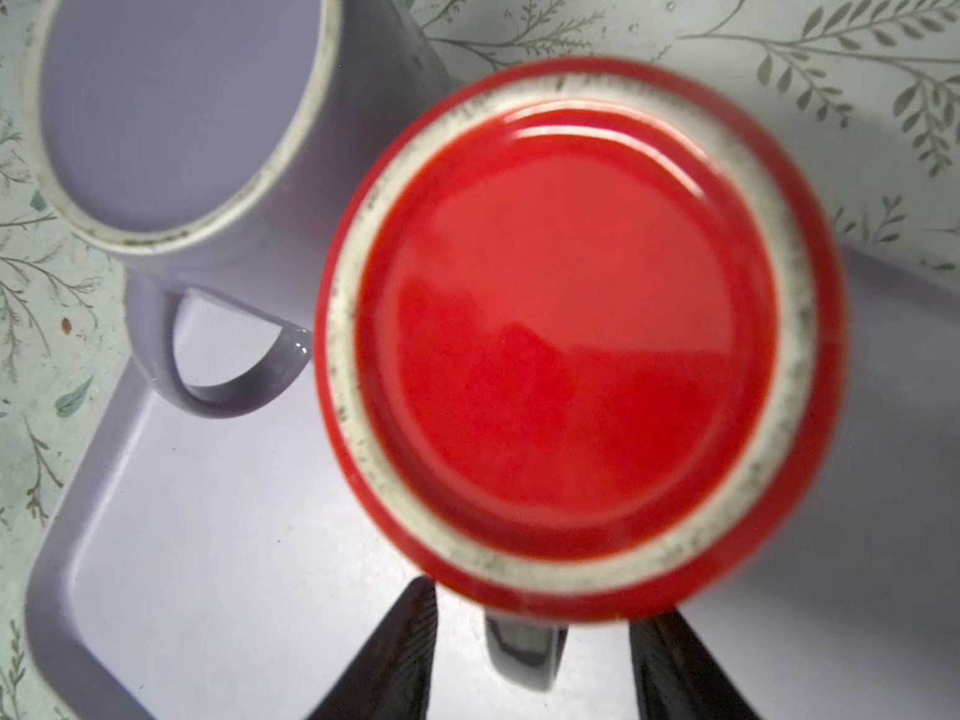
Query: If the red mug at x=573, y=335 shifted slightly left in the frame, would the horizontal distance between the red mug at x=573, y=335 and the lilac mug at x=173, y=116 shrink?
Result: yes
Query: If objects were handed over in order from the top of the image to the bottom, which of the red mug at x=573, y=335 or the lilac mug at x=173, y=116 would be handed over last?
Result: the red mug
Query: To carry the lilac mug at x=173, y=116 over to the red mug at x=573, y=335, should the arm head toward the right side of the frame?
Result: yes
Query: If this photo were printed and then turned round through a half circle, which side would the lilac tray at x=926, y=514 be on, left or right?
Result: left
